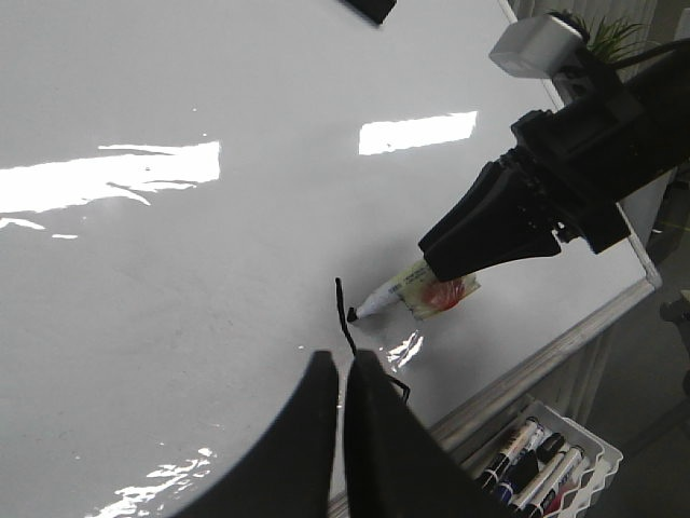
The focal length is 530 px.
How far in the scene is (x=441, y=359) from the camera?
1.213ft

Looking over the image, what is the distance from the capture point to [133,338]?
25.5 centimetres

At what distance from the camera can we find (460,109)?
0.52 m

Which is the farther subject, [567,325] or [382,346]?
[567,325]

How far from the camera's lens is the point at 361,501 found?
77 millimetres

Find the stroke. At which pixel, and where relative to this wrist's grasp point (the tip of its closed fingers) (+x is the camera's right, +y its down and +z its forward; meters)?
(341,313), offset (-0.003, 0.014, 0.215)

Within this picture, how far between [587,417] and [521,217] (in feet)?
1.89

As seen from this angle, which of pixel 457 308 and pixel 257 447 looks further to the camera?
pixel 457 308

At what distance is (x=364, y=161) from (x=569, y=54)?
0.535 ft

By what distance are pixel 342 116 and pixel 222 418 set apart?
9.40 inches

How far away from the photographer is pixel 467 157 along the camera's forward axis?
490 mm

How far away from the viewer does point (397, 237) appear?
38.9 cm

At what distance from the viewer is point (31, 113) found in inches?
10.47

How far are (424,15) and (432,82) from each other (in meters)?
0.08

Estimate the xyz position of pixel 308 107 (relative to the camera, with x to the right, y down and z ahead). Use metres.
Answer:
(-0.027, -0.095, 0.388)

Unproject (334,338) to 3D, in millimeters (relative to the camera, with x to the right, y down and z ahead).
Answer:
(-7, 61, 322)

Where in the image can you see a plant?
[599, 33]

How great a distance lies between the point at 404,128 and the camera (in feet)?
1.48

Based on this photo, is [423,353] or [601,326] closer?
[423,353]
